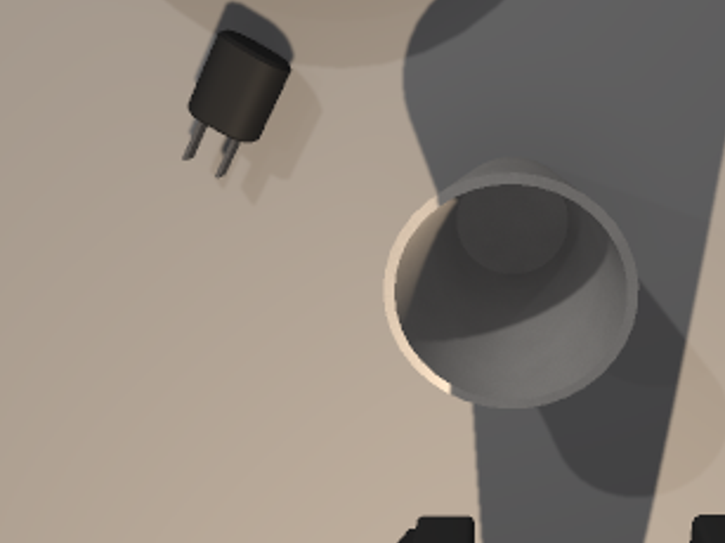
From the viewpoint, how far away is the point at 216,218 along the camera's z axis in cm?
27.7

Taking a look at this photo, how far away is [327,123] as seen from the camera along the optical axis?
25.4 cm

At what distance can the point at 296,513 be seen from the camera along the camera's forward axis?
0.322 m

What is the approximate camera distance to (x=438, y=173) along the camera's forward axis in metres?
0.250

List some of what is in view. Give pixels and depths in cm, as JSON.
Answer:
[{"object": "cup", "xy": [511, 286], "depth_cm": 24.5}, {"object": "plug", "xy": [234, 93], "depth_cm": 23.8}]

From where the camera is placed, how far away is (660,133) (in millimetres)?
225

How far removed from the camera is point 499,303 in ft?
0.768

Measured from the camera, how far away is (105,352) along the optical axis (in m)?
0.311
